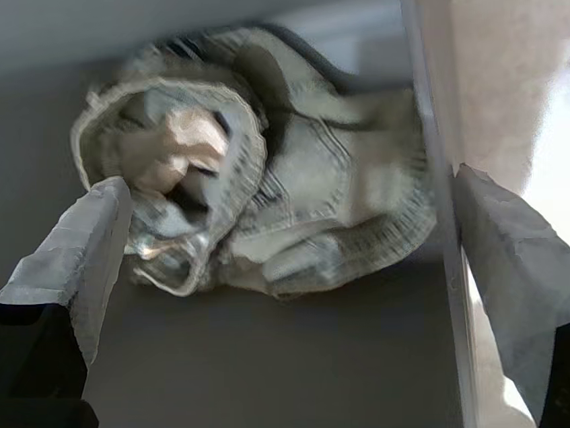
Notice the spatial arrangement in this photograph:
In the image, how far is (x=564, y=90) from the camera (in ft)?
1.061

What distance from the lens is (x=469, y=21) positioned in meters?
0.337

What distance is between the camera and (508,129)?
34.9 cm

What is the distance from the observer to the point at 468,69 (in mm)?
348

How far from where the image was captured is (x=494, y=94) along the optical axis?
0.345m

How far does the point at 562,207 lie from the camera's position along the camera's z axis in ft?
1.182

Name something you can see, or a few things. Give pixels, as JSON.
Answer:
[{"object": "clothes", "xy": [252, 199]}]
